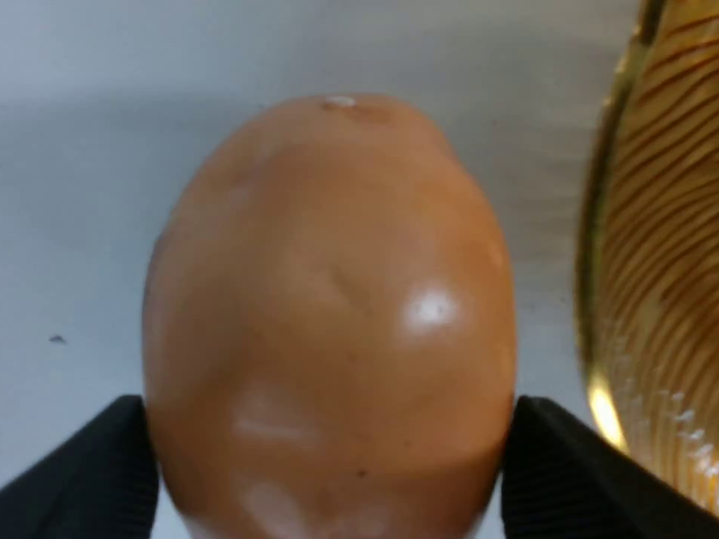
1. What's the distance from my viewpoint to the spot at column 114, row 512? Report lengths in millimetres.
Approximately 95 mm
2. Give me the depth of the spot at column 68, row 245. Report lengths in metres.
Approximately 0.145 m
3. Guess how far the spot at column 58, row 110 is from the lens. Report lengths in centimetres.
Approximately 13.5 cm
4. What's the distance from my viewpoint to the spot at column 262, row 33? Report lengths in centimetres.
Approximately 13.2 cm
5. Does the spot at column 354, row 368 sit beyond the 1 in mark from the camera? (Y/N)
Y
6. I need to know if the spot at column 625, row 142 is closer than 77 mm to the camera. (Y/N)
N
